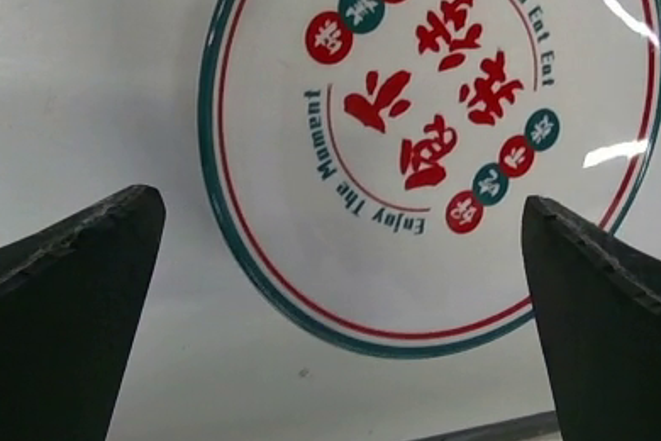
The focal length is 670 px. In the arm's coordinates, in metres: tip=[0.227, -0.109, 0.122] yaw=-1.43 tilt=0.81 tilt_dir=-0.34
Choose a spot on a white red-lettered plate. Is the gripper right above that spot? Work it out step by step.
White red-lettered plate: at (438, 39)
Where the gripper would land: (230, 133)
Offset right in the picture ≈ 0.084 m
Offset up in the picture ≈ 0.031 m
Picture right, in the arm's axes = (cos(yaw), sin(yaw)) = (cos(-1.43), sin(-1.43)) = (0.140, -0.990)
Picture up, in the arm's axes = (-sin(yaw), cos(yaw)) = (0.990, 0.140)
Move = offset right · picture right + offset up · picture up = 0.084 · (0.140, -0.990) + 0.031 · (0.990, 0.140) = (0.042, -0.079) m
Target = tip + move = (0.227, -0.109) + (0.042, -0.079) = (0.269, -0.188) m
Length of the move = √(0.042² + (-0.079)²) = 0.089 m
Lined up (within 0.02 m)? 0.089 ≥ 0.02, so no
